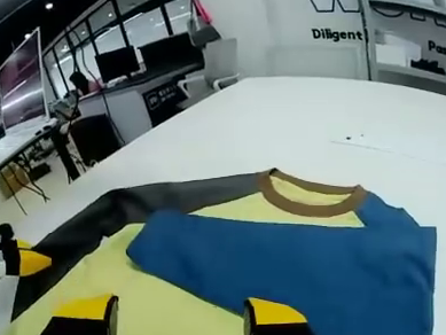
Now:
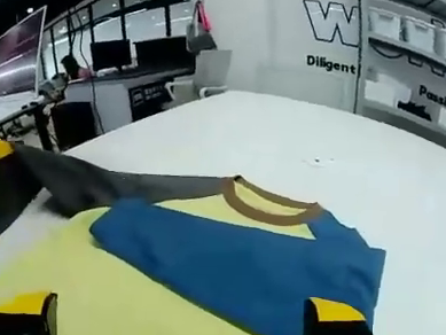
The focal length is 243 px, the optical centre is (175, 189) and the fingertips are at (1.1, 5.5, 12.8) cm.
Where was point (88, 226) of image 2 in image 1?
[125, 248]
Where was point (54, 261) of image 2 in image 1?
[92, 289]
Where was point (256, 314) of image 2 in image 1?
[315, 320]
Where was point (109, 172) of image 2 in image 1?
[138, 187]
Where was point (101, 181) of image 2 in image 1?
[131, 197]
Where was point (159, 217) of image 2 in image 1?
[198, 227]
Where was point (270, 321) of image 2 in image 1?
[331, 327]
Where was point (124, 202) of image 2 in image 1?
[158, 216]
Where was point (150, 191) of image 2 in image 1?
[184, 199]
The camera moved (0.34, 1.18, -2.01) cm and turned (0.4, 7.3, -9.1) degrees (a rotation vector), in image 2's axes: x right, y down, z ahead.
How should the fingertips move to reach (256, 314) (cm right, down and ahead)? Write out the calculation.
Match in image 1: (315, 320)
Lens distortion: too large to triangulate
Depth ~ 17.0 cm
Right of the camera ~ 6.5 cm
Down from the camera ~ 10.2 cm
From the fingertips = (right, down, depth) - fingertips = (6.5, 10.2, 17.0) - (1.1, 5.5, 12.8) = (5.4, 4.7, 4.2) cm
If I closed now, would that point be between the fingertips? no
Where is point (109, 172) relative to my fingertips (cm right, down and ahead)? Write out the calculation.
Match in image 1: (138, 187)
Lens distortion: small
Without the rotation = (138, 187) rotated by (-0.4, -7.3, 9.1) degrees = (106, 180)
Parallax in y = 180 - 172 = 8 px, too small to triangulate
Depth ~ 34.7 cm
Right of the camera ~ -9.8 cm
Down from the camera ~ -2.4 cm
From the fingertips = (right, down, depth) - fingertips = (-9.8, -2.4, 34.7) - (1.1, 5.5, 12.8) = (-10.9, -7.9, 21.9) cm
If I closed now, would that point be between the fingertips? no
